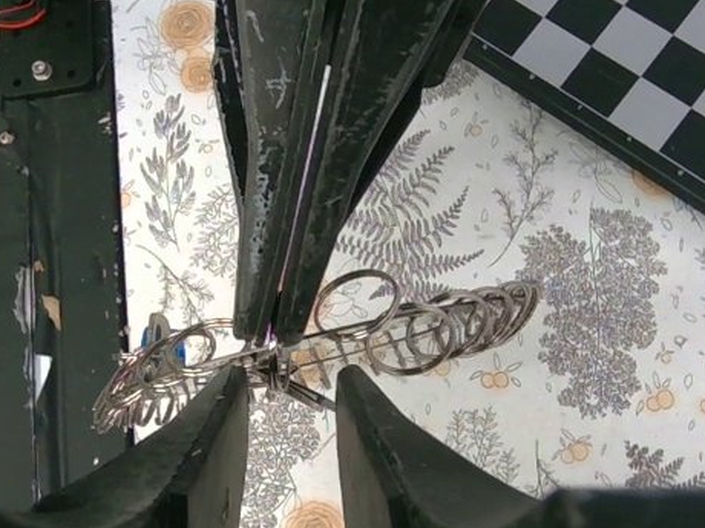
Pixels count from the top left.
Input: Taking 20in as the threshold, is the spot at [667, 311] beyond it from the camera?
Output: no
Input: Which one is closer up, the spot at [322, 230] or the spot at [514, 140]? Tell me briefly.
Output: The spot at [322, 230], by the look of it.
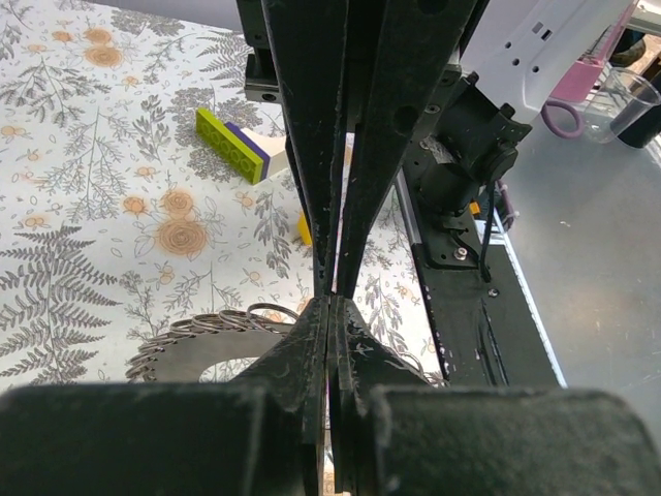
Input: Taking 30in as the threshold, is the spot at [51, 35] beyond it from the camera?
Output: no
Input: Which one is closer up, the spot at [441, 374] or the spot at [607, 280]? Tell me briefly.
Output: The spot at [441, 374], by the look of it.
